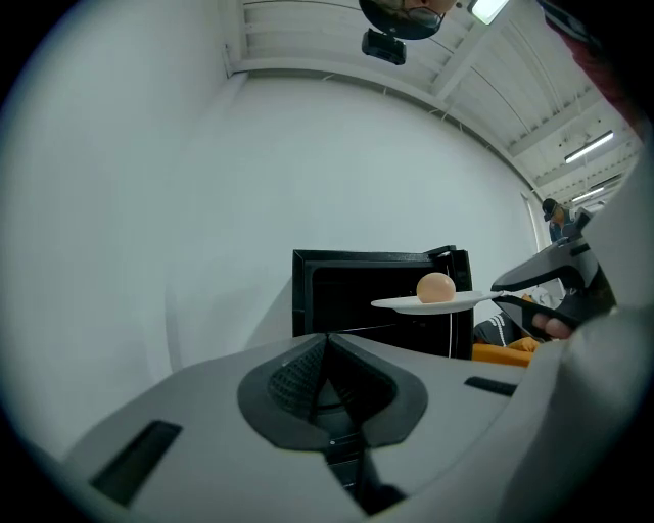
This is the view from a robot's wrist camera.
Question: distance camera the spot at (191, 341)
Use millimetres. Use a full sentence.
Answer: In this image, the depth of the spot at (191, 341) is roughly 368 mm.

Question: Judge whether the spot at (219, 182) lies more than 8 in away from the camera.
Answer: yes

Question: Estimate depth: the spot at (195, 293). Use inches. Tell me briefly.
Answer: The spot at (195, 293) sits 15.8 in from the camera.

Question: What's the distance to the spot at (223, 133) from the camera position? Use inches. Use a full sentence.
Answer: The range from the camera to the spot at (223, 133) is 21.2 in.

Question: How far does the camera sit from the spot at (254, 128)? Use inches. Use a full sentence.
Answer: The range from the camera to the spot at (254, 128) is 22.3 in.

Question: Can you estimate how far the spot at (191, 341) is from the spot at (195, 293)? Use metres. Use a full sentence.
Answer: The actual distance between the spot at (195, 293) and the spot at (191, 341) is close to 0.161 m.

